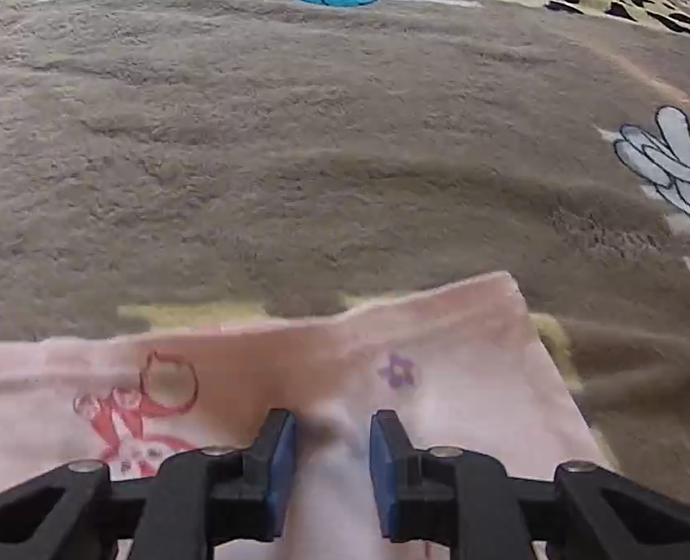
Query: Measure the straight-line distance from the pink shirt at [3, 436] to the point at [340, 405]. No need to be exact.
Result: The 3D distance between the pink shirt at [3, 436] and the point at [340, 405] comes to 90 millimeters.
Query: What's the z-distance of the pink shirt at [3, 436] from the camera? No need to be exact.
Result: From the viewpoint of this photo, the pink shirt at [3, 436] is 136 millimeters away.
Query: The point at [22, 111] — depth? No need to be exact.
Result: The point at [22, 111] sits 233 millimeters from the camera.
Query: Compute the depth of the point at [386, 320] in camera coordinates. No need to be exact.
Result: In this image, the depth of the point at [386, 320] is roughly 187 millimeters.
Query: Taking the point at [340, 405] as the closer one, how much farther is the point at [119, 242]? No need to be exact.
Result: The front-to-back separation from the point at [340, 405] back to the point at [119, 242] is 28 millimeters.
